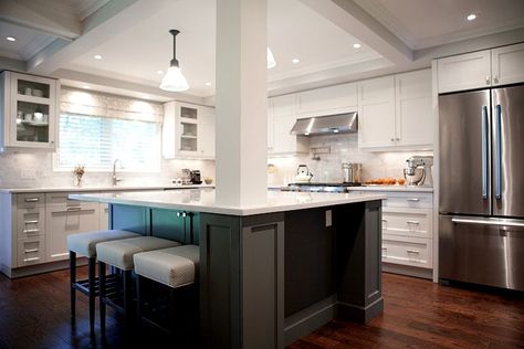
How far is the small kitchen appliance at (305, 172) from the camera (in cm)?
548.2
